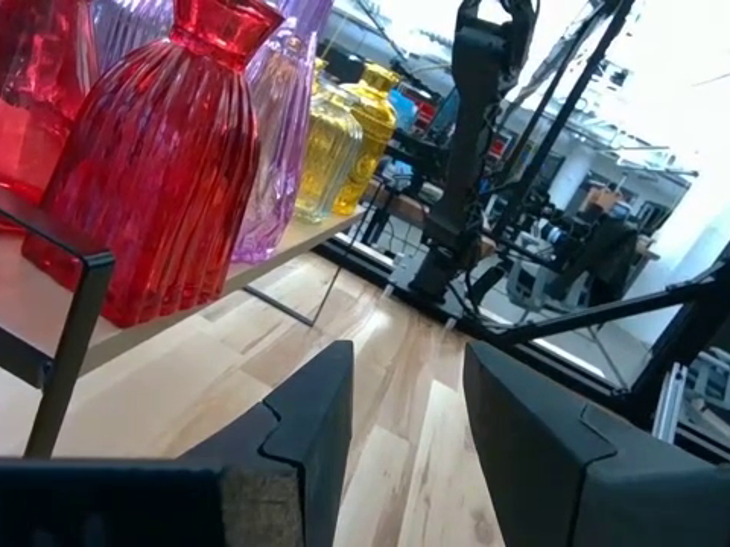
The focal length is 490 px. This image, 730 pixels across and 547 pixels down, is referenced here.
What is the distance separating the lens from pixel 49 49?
17.0 cm

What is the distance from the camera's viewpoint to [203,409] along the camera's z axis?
1.176 feet

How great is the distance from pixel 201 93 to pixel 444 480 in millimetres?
360

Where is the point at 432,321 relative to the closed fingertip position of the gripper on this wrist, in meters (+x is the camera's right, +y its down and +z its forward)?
(0.091, 0.053, 0.636)

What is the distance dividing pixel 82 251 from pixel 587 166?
15.854ft

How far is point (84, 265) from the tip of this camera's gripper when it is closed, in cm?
8.9

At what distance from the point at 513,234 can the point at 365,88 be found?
2200 mm

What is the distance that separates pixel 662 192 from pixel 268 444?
16.082 ft

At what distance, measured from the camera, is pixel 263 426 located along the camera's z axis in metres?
0.07

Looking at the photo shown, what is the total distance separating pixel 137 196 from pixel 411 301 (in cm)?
62.6

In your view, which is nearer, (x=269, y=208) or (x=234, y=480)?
(x=234, y=480)

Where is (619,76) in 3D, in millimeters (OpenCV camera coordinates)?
(2254, -1741, 4309)

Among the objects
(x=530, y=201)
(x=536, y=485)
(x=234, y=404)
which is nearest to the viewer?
(x=536, y=485)

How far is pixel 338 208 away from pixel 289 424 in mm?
369

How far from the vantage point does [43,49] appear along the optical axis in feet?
0.55

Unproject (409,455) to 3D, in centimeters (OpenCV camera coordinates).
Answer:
(3.8, 15.5, 41.9)

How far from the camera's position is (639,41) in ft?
13.63

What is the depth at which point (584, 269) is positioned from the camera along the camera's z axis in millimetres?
2837

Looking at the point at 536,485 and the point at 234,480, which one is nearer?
the point at 234,480

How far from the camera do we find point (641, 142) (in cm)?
427.5

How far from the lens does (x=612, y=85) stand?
435.4 centimetres

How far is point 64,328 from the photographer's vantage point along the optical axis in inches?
5.21

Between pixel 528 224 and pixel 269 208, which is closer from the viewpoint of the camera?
pixel 269 208

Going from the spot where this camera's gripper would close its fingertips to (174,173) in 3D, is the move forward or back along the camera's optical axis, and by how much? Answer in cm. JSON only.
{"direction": "forward", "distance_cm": 4.9}

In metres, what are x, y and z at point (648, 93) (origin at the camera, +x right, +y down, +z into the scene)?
(2.465, -1.565, 4.225)

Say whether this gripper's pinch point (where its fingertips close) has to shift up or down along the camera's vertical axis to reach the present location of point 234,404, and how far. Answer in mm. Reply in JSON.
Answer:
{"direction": "down", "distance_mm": 81}

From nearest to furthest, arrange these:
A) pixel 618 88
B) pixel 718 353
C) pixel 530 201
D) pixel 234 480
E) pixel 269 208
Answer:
pixel 234 480 < pixel 269 208 < pixel 530 201 < pixel 718 353 < pixel 618 88
